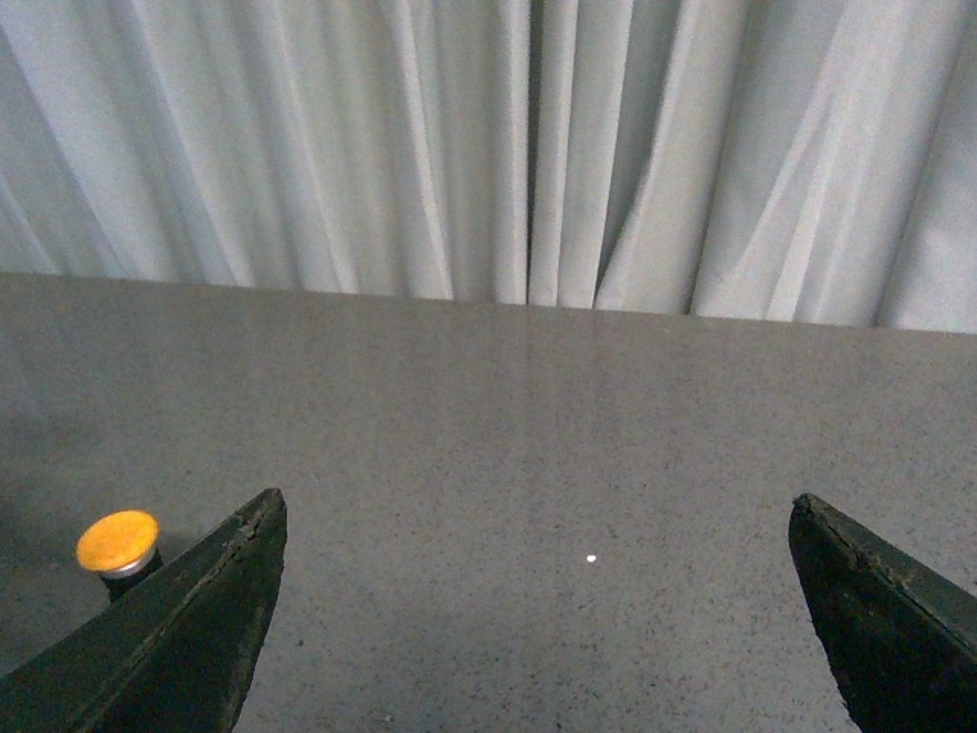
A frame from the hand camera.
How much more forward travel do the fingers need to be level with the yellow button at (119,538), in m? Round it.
approximately 0.15 m

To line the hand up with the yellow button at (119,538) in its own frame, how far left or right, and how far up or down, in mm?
left by 200 mm, then down by 161 mm

